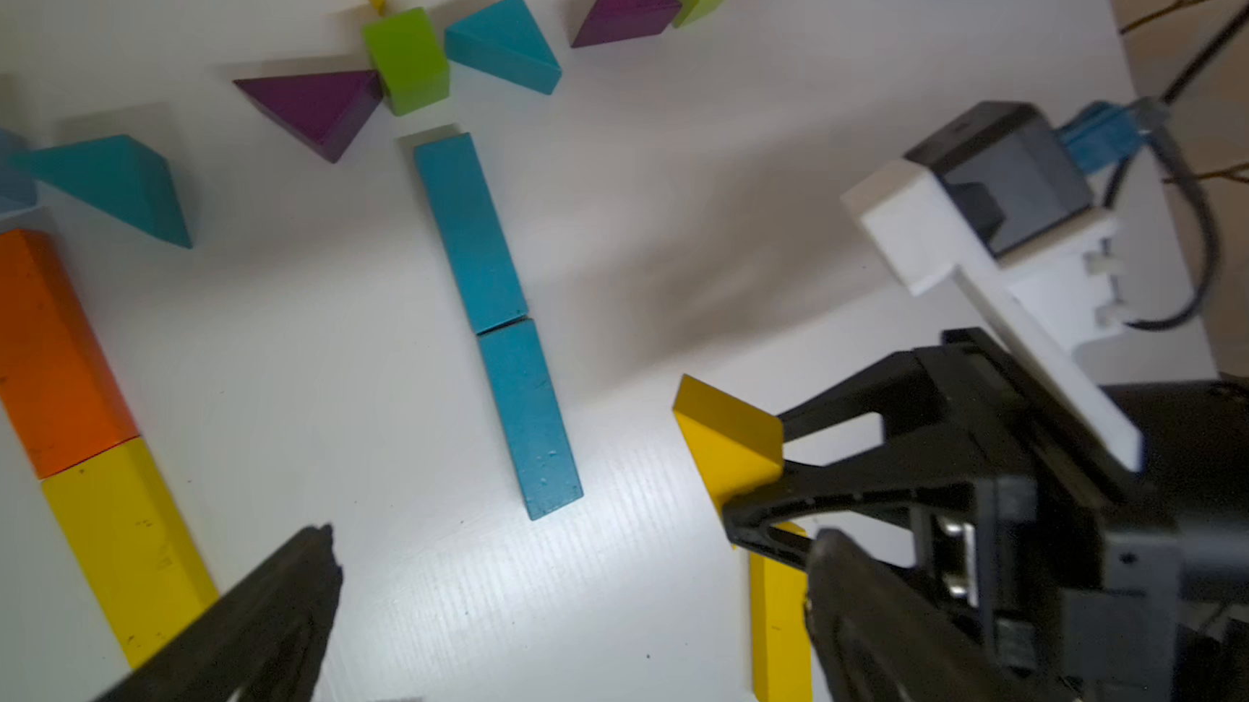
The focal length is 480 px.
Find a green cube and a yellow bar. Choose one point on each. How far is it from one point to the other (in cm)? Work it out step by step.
Green cube: pixel (405, 57), depth: about 21.9 cm
Yellow bar: pixel (119, 545), depth: about 19.3 cm
Offset across the image: about 22.1 cm
Depth offset = 21.9 - 19.3 = 2.6 cm
Straight-line distance = sqrt(offset across the image^2 + depth offset^2) = sqrt(22.1^2 + 2.6^2) = 22.3 cm
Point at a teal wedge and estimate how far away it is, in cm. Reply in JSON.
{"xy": [504, 42], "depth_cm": 23.2}
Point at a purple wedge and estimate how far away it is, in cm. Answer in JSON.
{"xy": [316, 107], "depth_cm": 20.8}
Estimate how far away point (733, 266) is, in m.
0.291
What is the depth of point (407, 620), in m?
0.233
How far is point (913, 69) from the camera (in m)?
0.339
